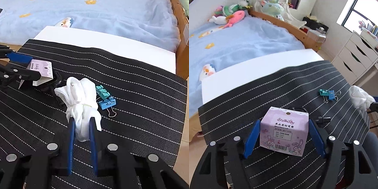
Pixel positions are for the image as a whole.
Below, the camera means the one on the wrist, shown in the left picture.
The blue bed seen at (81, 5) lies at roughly 580 millimetres from the camera.
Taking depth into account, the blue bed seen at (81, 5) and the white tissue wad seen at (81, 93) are 644 millimetres apart.
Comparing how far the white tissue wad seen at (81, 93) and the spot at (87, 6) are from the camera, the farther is the spot at (87, 6).
